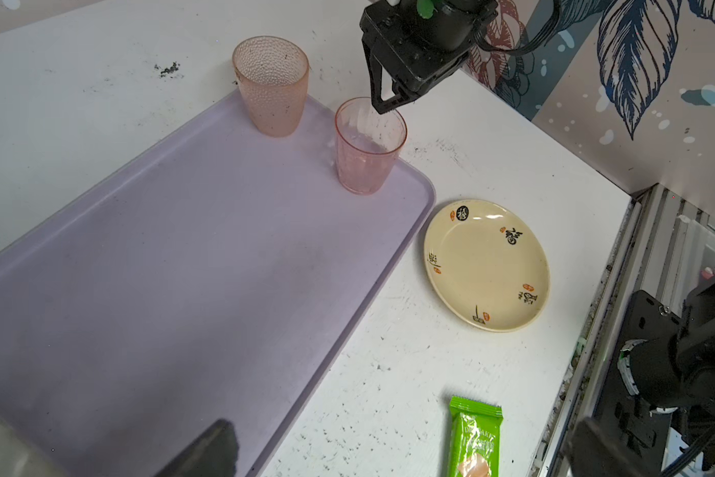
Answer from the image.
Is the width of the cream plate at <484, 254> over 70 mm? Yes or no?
yes
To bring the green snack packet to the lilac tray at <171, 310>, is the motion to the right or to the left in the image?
left
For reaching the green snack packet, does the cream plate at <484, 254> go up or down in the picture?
down
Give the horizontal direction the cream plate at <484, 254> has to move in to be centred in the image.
left
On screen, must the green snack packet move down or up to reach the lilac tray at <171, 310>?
up
